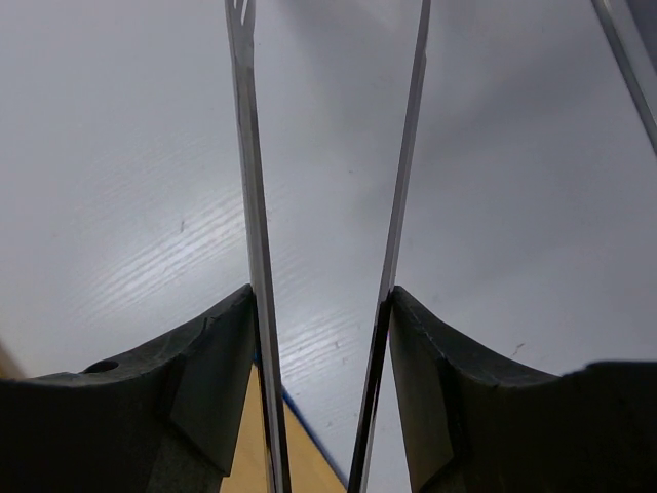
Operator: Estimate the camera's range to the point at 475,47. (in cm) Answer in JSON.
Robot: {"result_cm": 21.9}
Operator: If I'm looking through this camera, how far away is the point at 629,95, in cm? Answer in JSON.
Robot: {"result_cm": 22.1}
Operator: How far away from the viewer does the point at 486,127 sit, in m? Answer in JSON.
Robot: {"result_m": 0.229}
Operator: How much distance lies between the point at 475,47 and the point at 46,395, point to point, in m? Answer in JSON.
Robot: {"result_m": 0.241}
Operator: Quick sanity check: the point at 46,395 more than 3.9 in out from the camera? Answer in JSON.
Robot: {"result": false}
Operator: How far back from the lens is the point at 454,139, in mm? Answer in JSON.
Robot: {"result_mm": 231}
